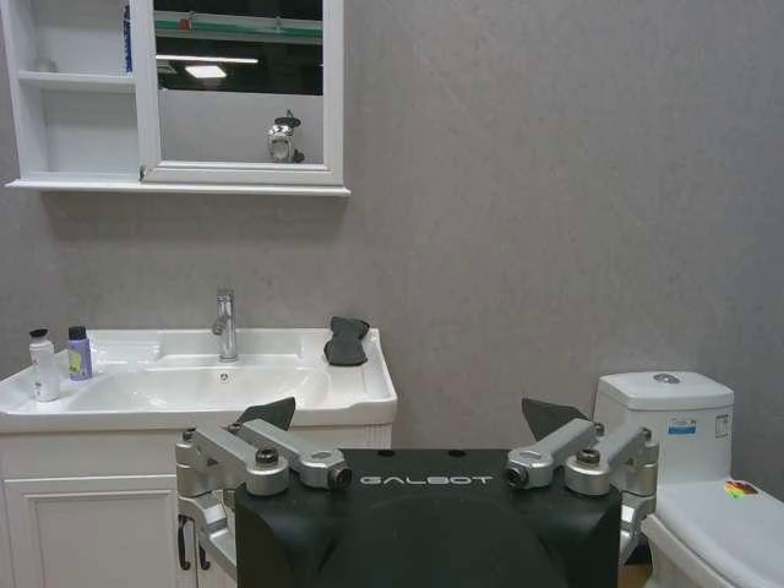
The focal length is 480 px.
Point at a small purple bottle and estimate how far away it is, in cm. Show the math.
Pixel: (80, 353)
Edges: (77, 326), (81, 379)
Size in pixels = sqrt((81 - 77)**2 + (379 - 326)**2) = 53 px
True size ~ 12.4 cm
Depth = focal length * true size / size in pixels = 480 * 12.4 / 53 = 112.3 cm
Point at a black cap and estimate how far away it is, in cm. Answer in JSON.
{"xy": [39, 333], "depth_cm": 93.5}
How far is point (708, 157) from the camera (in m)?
1.325
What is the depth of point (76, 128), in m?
1.178
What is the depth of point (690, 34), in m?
1.254
